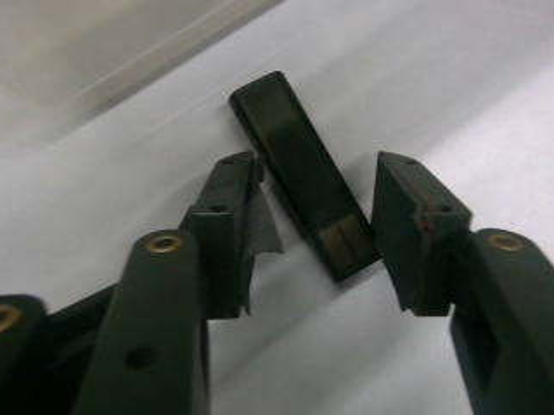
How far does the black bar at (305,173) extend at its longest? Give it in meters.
0.06 m
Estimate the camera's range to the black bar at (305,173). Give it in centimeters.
10 cm
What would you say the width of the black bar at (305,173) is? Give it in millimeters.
17 mm
